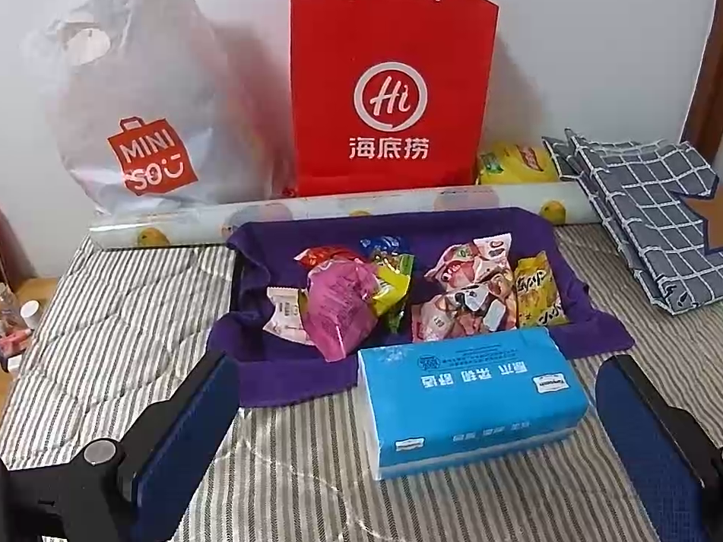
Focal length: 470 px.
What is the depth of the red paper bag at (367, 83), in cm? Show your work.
Actual span ≈ 22.6 cm
Edges: (291, 83), (487, 83)
Span in the image = 487 - 291 = 196 px
Distance = focal length * actual span / span in the image = 470 * 22.6 / 196 = 54.2 cm
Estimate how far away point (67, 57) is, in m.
0.35
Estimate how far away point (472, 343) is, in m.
0.35
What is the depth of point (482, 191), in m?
0.57
